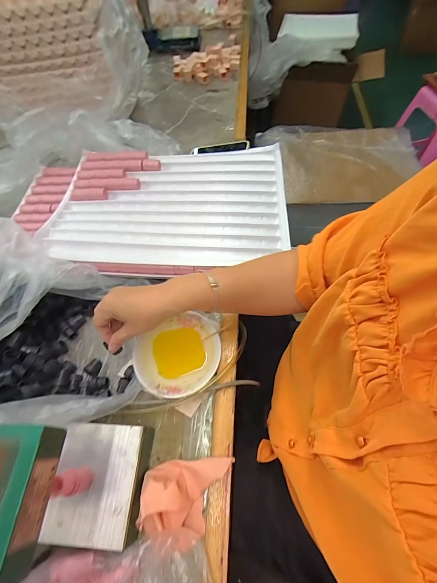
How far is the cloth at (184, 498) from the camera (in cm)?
33.3
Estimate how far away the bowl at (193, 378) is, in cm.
43.2
